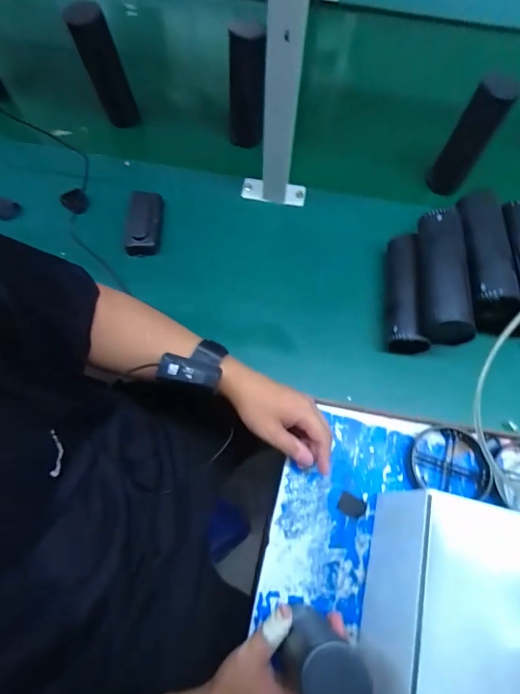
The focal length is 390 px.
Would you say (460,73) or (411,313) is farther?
(460,73)

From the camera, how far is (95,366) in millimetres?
474

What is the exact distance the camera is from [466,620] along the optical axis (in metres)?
0.316

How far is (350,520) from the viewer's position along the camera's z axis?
478 millimetres

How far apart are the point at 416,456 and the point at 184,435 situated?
0.309 metres

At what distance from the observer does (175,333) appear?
1.576 ft

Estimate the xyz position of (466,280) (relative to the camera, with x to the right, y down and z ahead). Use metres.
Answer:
(0.260, -0.084, 0.491)

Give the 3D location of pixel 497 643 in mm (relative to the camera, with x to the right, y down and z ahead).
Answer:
(188, 234, 308)

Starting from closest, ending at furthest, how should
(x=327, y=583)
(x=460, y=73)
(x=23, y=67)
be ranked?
(x=327, y=583) < (x=23, y=67) < (x=460, y=73)

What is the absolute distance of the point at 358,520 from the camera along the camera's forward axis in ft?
1.568

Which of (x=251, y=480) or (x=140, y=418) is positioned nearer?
(x=140, y=418)

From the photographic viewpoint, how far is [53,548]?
343 millimetres

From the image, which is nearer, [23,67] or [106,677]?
[106,677]

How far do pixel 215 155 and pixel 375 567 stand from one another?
0.670 m

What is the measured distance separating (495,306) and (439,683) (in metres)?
0.396

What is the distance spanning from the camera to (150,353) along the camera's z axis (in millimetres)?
466

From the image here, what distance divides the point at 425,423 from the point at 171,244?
1.534ft

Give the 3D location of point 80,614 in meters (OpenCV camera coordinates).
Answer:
(-0.170, 0.252, 0.368)

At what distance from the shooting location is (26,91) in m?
0.800

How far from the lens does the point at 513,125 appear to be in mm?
965

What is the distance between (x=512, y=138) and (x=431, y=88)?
0.894 feet

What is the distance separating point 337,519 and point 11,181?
761 millimetres

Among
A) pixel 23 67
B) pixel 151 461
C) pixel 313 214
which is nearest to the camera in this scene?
pixel 151 461
